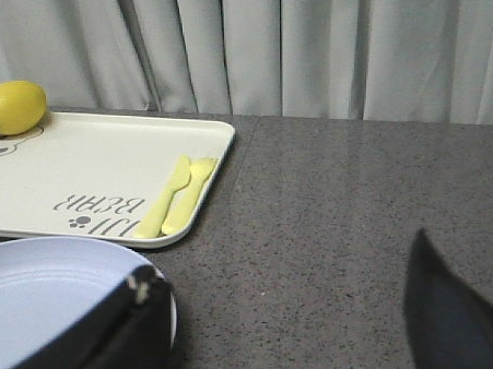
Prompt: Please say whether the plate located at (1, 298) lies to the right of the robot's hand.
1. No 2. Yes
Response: 1

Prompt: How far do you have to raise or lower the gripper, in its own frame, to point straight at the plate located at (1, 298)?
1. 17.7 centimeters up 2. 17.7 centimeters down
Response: 2

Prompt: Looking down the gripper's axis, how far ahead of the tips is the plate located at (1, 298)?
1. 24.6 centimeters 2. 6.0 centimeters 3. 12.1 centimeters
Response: 1

